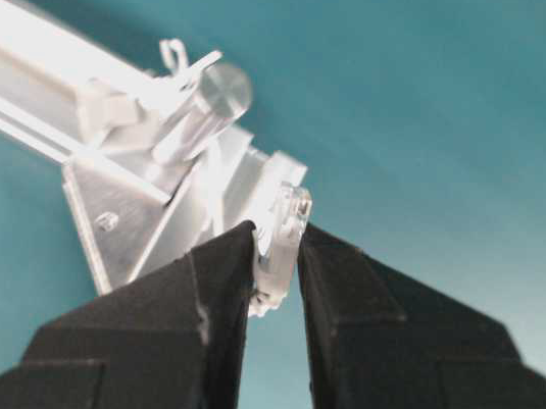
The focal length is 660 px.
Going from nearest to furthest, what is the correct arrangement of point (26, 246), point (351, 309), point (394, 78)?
point (351, 309), point (26, 246), point (394, 78)

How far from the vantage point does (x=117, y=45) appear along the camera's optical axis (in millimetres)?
215

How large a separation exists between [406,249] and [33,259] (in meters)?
0.126

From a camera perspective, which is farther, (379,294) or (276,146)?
(276,146)

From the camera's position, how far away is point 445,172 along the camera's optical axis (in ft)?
0.811

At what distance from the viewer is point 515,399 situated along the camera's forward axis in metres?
0.069

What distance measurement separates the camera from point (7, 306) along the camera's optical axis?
0.195m

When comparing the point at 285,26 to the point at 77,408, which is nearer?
the point at 77,408

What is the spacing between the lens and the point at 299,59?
236mm

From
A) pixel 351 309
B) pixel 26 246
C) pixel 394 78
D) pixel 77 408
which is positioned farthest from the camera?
pixel 394 78

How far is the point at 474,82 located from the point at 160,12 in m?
0.121

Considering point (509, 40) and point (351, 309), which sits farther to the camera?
point (509, 40)

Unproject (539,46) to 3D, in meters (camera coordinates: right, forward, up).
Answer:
(0.109, 0.270, 0.064)

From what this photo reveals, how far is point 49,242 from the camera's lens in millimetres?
201

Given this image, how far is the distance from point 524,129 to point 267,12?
11.1 centimetres

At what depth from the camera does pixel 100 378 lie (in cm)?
7.1

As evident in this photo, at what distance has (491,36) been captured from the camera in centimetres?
26.3

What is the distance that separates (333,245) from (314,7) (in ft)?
0.456

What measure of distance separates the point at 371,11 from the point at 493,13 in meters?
0.054

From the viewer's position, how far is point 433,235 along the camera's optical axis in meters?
0.241

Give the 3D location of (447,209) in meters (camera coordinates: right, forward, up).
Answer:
(0.065, 0.245, -0.002)

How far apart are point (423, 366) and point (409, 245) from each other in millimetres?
166

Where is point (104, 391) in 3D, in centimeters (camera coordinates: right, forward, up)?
(-1.8, 6.9, -2.0)
